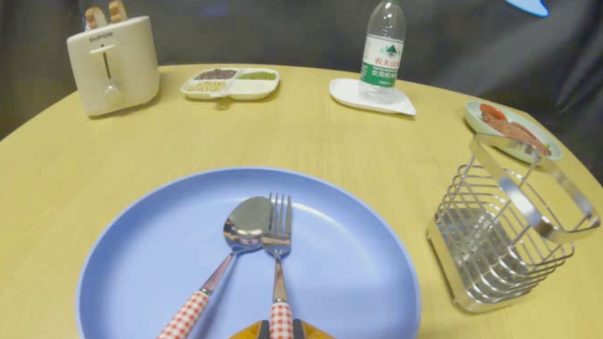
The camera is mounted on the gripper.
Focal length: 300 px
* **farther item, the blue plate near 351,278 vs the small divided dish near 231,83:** The small divided dish.
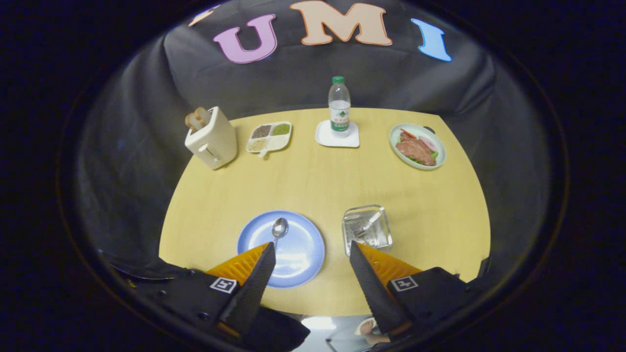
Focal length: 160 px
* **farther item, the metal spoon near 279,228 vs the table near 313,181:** The table.
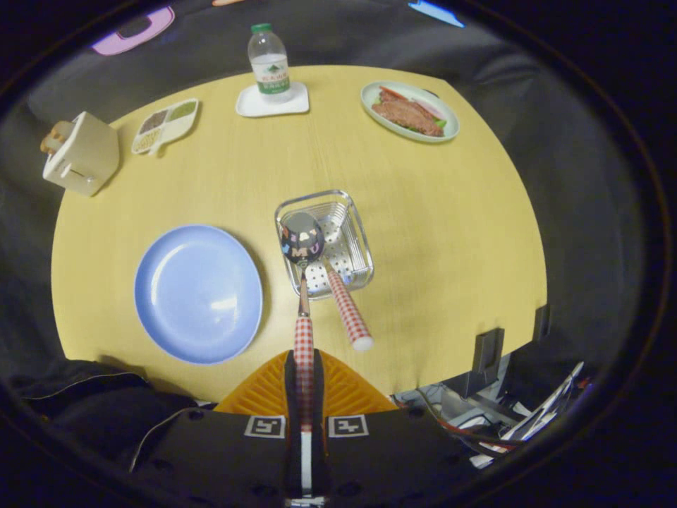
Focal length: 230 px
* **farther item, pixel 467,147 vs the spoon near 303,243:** Pixel 467,147.
